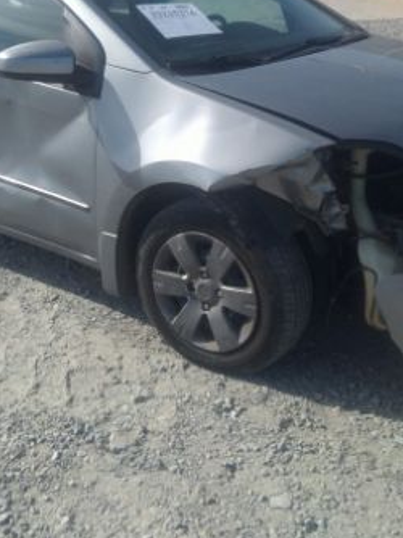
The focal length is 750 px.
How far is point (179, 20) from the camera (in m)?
3.359
